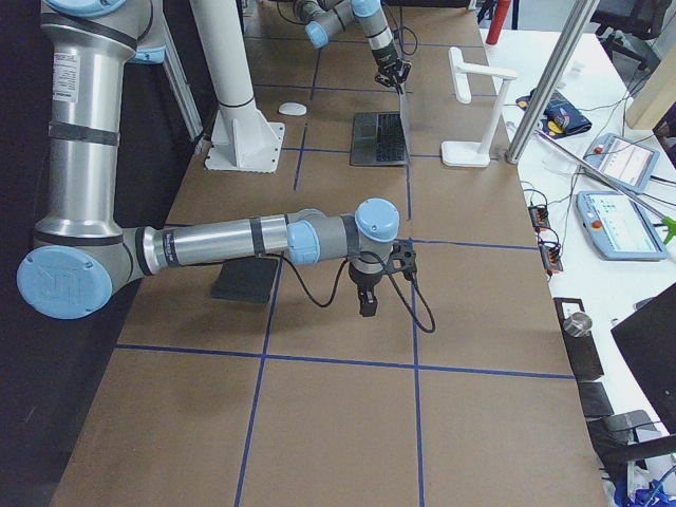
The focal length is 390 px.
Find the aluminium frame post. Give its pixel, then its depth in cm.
(527, 129), 131.5 cm
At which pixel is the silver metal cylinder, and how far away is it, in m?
(579, 324), 1.084 m
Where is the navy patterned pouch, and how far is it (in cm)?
(561, 118), 171.4 cm
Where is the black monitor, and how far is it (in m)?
(646, 338), 0.898 m
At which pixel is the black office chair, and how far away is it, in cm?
(624, 26), 315.1 cm
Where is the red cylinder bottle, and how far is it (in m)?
(499, 17), 2.008 m
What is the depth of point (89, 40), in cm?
52.2
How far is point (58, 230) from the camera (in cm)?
55.4
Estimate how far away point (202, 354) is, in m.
1.03
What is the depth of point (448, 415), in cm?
93.9
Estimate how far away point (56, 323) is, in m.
0.94
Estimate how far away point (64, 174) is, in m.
0.55
